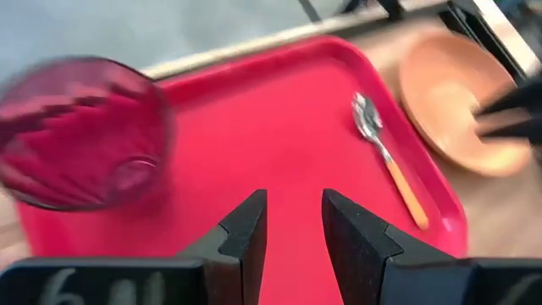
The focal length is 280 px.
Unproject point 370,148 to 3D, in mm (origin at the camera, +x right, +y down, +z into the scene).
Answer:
(137, -9, 385)

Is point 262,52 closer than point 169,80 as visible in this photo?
No

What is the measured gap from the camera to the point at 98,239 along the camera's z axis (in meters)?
0.26

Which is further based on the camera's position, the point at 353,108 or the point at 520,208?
the point at 520,208

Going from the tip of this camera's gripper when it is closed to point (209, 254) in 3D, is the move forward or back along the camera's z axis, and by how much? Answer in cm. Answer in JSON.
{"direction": "back", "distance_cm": 5.1}

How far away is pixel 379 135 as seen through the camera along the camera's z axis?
0.39 meters

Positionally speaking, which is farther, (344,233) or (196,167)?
(196,167)

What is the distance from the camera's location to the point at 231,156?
1.074 feet

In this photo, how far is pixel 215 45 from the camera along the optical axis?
1430mm

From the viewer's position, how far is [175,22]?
1.42 m

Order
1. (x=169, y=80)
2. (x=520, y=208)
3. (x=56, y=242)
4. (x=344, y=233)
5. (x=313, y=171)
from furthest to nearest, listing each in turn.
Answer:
(x=520, y=208) > (x=313, y=171) > (x=169, y=80) > (x=56, y=242) > (x=344, y=233)

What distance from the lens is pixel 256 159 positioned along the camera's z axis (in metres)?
0.34

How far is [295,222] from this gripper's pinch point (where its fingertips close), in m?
0.22

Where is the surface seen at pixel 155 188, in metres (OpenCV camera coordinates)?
(-0.124, 0.036, 0.288)

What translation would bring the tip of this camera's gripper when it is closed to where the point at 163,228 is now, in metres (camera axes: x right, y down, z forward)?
(-0.123, 0.057, 0.173)

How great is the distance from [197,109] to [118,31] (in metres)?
1.31

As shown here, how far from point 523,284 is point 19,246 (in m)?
0.34

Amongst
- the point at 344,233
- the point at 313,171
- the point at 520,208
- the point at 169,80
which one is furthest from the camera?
the point at 520,208

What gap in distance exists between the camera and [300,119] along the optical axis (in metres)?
0.37

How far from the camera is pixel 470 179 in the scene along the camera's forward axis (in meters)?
0.42

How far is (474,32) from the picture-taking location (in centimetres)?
52.3

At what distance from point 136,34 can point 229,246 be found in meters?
1.57

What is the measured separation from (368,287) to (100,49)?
5.102 feet

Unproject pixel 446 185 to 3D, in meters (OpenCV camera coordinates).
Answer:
(0.241, 0.043, 0.377)

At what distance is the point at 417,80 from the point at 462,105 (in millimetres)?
98

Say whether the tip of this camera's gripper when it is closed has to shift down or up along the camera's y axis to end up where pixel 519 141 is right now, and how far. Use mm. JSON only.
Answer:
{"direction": "up", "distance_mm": 31}

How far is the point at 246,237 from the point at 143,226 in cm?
25.2
